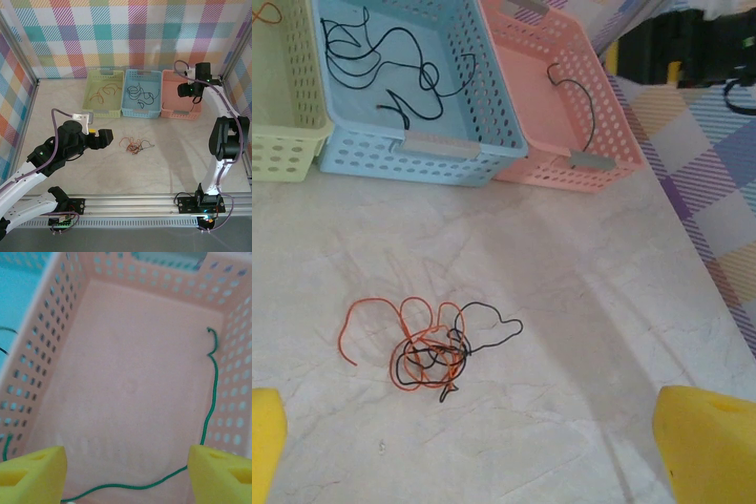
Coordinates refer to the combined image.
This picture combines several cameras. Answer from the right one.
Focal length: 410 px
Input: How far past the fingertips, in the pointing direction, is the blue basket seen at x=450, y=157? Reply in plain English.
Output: Along the tool axis, the blue basket seen at x=450, y=157 sits beyond the tool tip by 34 centimeters.
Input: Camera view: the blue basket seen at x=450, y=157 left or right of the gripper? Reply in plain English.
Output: To grasp the blue basket seen at x=450, y=157, the jaws have to slide left.
